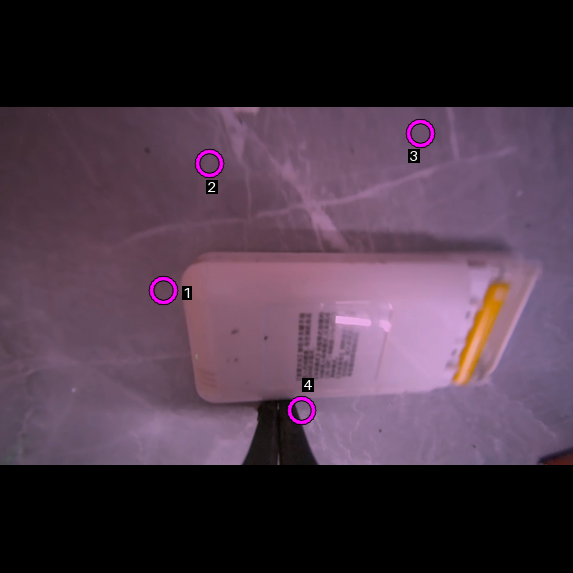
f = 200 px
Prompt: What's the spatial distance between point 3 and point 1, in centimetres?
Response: 10cm

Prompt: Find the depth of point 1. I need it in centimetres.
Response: 8cm

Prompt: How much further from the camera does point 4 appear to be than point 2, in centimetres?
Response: 4cm

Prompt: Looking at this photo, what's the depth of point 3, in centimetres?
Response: 7cm

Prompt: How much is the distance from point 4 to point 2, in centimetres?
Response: 11cm

